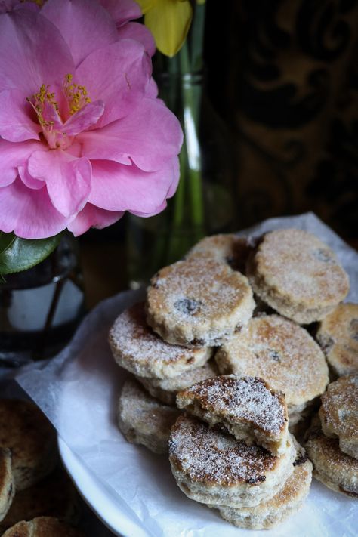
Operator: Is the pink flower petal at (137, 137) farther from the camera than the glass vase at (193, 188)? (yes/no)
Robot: No
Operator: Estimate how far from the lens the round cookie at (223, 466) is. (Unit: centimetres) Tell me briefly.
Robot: Depth: 50.7 cm.
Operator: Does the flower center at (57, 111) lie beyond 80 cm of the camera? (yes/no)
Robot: No
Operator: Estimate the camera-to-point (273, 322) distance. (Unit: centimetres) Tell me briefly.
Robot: 58.9 cm.
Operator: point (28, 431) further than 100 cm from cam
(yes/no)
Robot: No
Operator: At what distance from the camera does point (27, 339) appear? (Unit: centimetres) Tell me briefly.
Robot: Looks like 65.1 cm.
